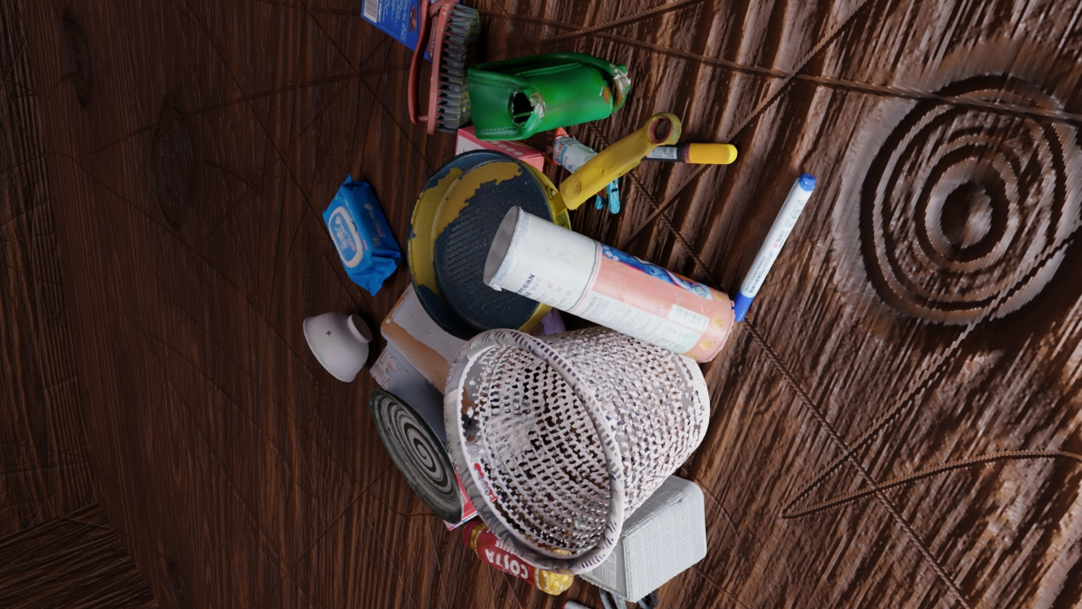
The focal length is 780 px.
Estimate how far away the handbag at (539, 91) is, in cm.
72.7
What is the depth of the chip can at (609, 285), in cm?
67.9
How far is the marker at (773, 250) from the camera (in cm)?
66.4
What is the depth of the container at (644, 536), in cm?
79.6
